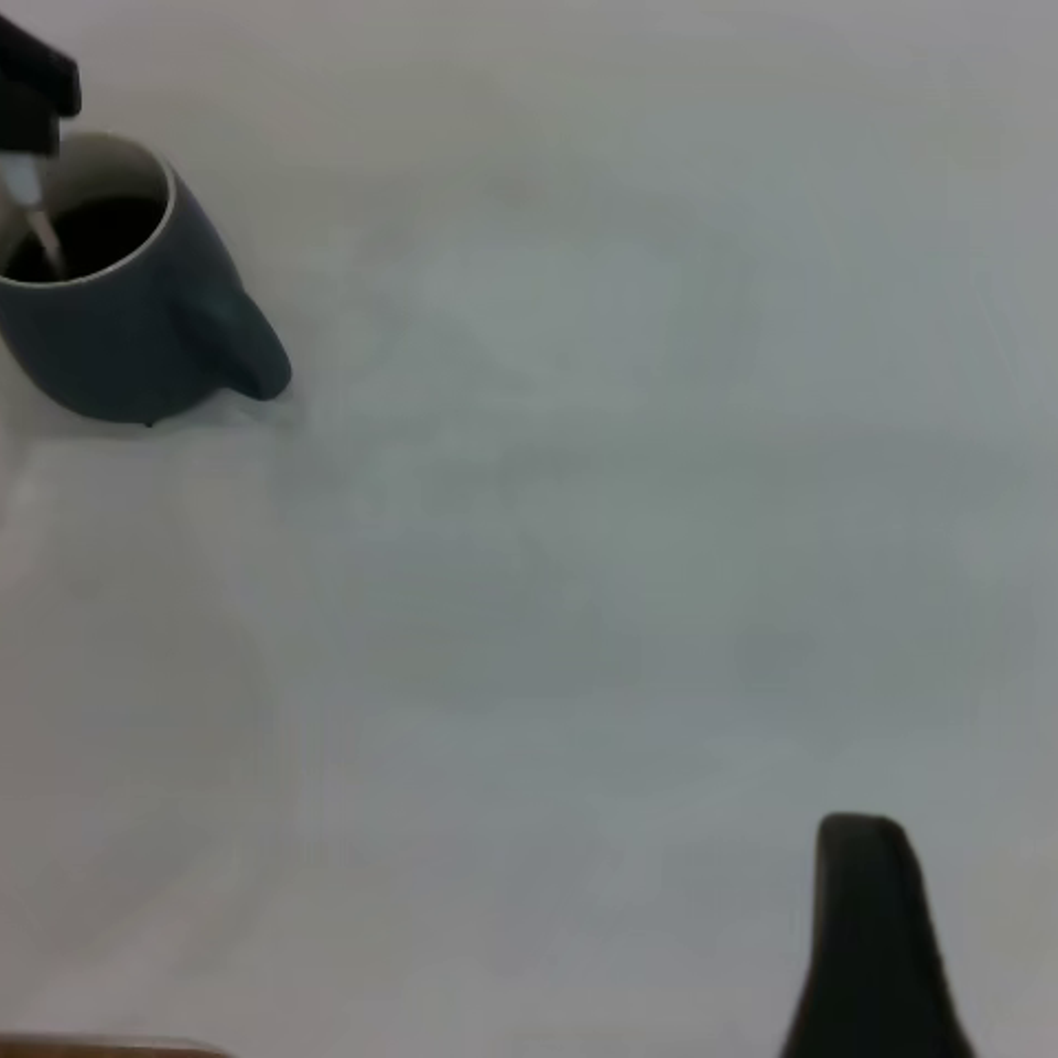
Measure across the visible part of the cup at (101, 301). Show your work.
Real size ≈ 9.2 cm
Edge pixels: (12, 354), (216, 236)
Apparent size = √((216 - 12)² + (354 - 236)²) = 236 px
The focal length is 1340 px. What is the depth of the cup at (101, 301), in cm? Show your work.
Depth = focal length · real size / apparent size = 1340 · 9.2 / 236 = 52.2 cm
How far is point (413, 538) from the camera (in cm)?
54.0
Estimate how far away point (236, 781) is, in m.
0.491
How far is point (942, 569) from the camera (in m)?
0.536
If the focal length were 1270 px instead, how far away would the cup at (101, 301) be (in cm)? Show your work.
Depth = focal length · real size / apparent size = 1270 · 9.2 / 236 = 49.5 cm
